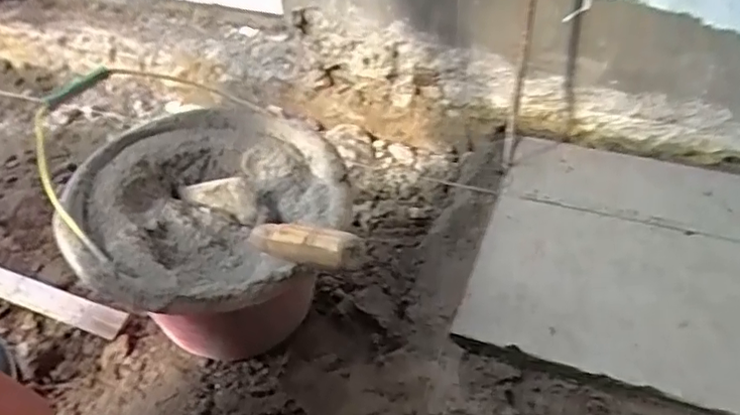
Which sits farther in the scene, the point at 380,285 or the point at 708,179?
the point at 708,179

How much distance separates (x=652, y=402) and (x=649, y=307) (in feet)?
0.372

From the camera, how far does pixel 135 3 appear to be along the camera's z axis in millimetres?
1157

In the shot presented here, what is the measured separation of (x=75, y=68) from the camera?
116.7cm

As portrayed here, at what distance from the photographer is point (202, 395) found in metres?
0.655

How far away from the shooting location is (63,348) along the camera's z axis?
73.0cm

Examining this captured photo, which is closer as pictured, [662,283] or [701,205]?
[662,283]

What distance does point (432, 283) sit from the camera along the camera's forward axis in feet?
2.318

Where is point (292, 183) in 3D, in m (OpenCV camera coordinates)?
(-0.086, -0.027, 0.661)

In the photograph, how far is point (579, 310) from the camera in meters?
0.646

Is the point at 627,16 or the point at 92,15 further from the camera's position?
the point at 92,15

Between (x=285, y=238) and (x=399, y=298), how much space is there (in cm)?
24.1

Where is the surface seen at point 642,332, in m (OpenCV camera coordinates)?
(0.291, 0.134, 0.630)

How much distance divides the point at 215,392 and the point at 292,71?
22.36 inches

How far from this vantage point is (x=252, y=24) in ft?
3.597

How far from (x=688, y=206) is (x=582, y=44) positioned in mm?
268

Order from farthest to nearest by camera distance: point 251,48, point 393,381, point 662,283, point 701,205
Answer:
point 251,48 → point 701,205 → point 662,283 → point 393,381

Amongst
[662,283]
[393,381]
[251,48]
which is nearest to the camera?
[393,381]

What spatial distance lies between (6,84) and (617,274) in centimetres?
118.1

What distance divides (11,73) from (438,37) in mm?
893

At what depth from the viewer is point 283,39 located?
41.52 inches

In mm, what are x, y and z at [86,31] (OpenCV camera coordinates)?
(-552, -342, 1147)

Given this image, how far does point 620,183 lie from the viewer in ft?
2.749
